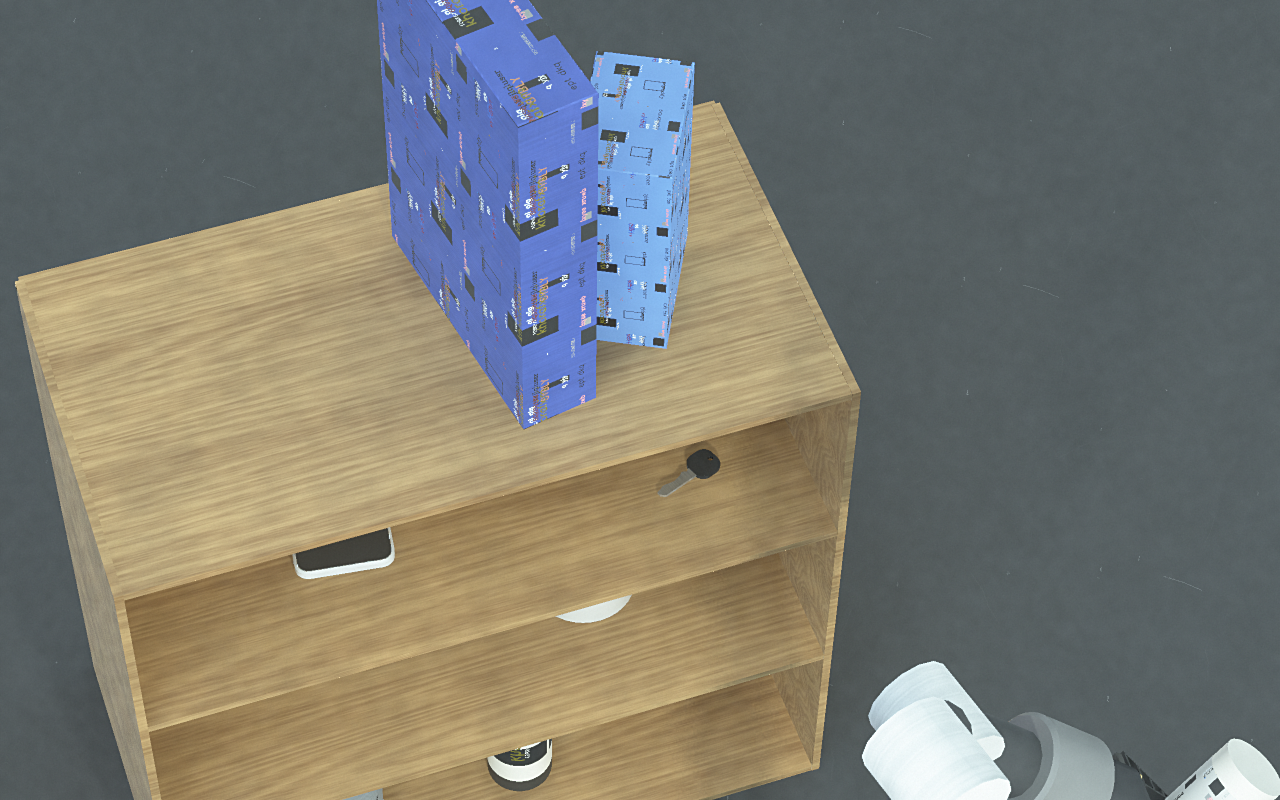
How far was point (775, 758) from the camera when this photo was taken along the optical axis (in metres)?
2.644

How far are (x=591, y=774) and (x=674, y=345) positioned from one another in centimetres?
47.9

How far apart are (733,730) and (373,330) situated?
21.22 inches

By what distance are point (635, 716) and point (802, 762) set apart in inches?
5.29

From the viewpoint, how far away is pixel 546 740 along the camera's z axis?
258.6cm

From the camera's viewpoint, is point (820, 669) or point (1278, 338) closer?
point (820, 669)

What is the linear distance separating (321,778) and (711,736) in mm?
351

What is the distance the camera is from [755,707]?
267.1 cm

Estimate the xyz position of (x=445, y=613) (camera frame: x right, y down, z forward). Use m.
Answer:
(-0.132, 0.145, 2.342)

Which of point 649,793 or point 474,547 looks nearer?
point 474,547

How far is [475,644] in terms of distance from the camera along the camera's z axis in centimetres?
251.5

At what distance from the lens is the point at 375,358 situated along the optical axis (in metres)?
2.274

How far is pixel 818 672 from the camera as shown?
100.16 inches

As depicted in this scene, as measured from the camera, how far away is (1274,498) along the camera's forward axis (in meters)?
2.807

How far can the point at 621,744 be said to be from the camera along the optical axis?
8.692 ft

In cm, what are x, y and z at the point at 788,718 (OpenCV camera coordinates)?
(11.5, 24.7, 266.6)

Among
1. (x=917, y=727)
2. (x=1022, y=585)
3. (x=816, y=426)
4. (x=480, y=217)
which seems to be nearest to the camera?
(x=917, y=727)
